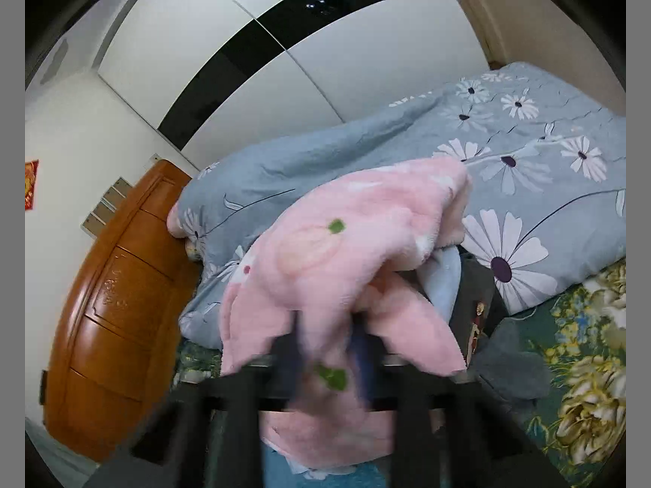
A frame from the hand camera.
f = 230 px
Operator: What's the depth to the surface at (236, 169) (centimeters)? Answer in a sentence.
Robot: Looking through the camera, the surface at (236, 169) is about 80.2 cm away.
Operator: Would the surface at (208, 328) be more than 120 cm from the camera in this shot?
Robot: no
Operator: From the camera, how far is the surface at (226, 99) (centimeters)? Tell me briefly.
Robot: The surface at (226, 99) is at a depth of 101.1 cm.
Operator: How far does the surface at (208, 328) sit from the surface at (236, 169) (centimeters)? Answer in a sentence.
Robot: The surface at (236, 169) and the surface at (208, 328) sit about 58.5 cm from each other.
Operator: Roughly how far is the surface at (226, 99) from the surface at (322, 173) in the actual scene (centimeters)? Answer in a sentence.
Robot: Taking depth into account, the surface at (226, 99) and the surface at (322, 173) are 86.4 cm apart.
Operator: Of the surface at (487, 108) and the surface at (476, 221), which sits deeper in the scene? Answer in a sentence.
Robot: For the surface at (487, 108) versus the surface at (476, 221), the deeper object is the surface at (487, 108).
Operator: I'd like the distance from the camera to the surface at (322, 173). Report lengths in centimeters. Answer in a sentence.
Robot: In this image, the depth of the surface at (322, 173) is roughly 76.0 cm.
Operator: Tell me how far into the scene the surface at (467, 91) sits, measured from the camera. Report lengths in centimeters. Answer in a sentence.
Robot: The image puts the surface at (467, 91) at a depth of 63.8 cm.
